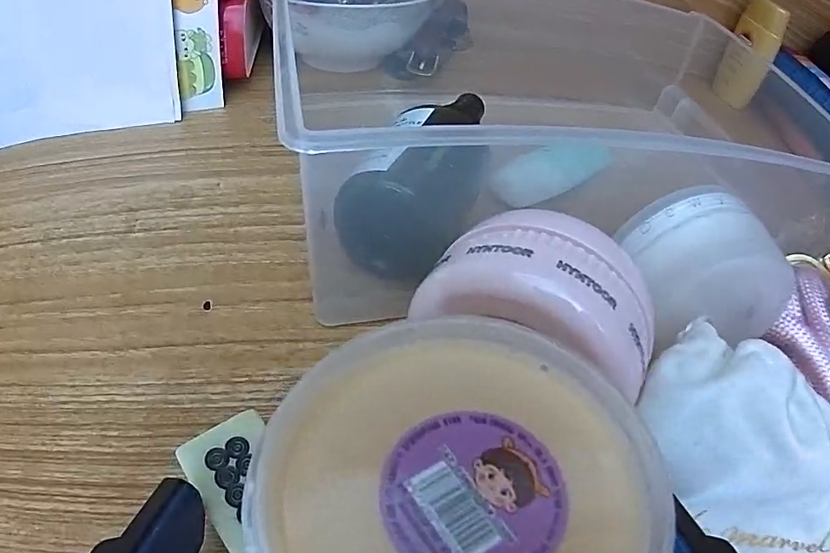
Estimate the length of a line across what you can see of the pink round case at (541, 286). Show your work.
Real size ≈ 5.2 cm
Endpoints: (447, 251), (653, 328)
Apparent size = √((653 - 447)² + (328 - 251)²) = 220 px
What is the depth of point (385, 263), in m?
0.14
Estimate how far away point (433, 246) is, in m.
0.14
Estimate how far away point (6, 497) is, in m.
0.11
